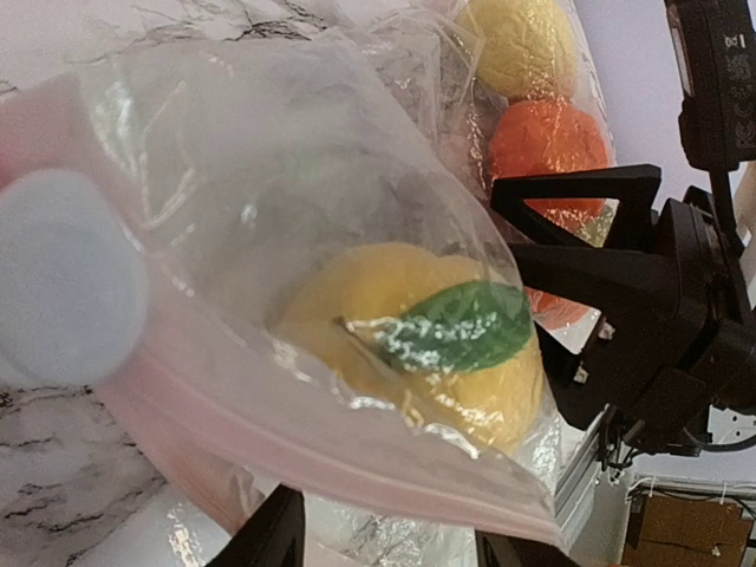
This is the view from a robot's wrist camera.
From where this photo was taken, how far away is the yellow fruit at (373, 282)?
(A) 0.034 m (B) 0.106 m (C) 0.187 m (D) 0.060 m
B
Operator question: how far should I jog the arm left/right and up/down to center on the yellow fruit at (373, 282)?
(A) 0.004 m to the left / 0.045 m down (B) 0.004 m to the left / 0.045 m up
B
